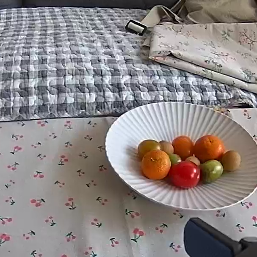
Along the viewing direction, how far away is the green fruit located at (211, 170) (inches)?
About 15.3 inches
Along the viewing direction, how far away is the checked quilt located at (22, 73) (inches)?
About 20.3 inches
Along the viewing direction, how far away is pixel (135, 144) (inches)?
About 17.2 inches
Along the viewing direction, how far away is the white ribbed bowl located at (238, 136) (inches)?
About 17.6 inches
Along the viewing direction, how far away is the red tomato located at (185, 175) (inches)?
About 14.8 inches
Along the viewing direction, how far away is pixel (152, 68) (inches)?
About 22.3 inches
